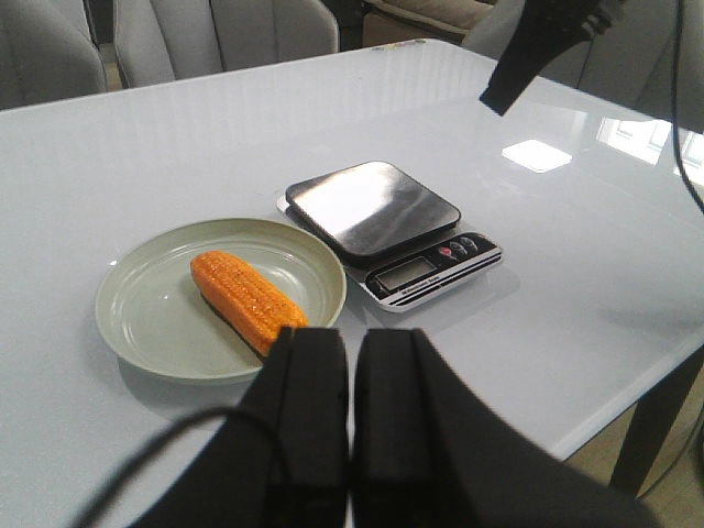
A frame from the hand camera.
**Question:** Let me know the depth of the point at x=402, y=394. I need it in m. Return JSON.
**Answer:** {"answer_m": 0.092}

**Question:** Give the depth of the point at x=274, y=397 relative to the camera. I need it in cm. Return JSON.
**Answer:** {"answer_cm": 8.7}

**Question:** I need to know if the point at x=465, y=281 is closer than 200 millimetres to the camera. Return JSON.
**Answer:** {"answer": false}

